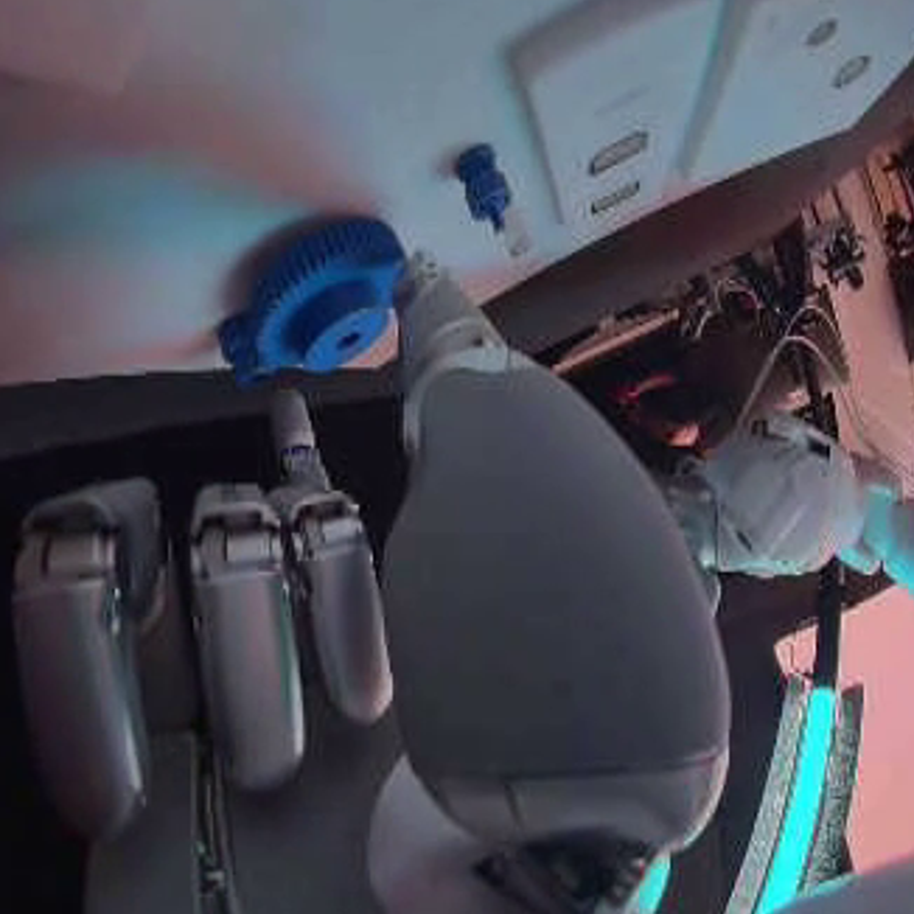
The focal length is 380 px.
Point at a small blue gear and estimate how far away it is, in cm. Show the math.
Location: (329, 292)
Edges: (241, 382), (392, 231)
Size in the image = √((392 - 241)² + (382 - 231)²) = 214 px
True size ≈ 7.4 cm
Depth = focal length × true size / size in the image = 380 × 7.4 / 214 = 13.1 cm
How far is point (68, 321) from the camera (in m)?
0.09
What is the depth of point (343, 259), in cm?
11.2
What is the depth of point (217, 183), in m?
0.08
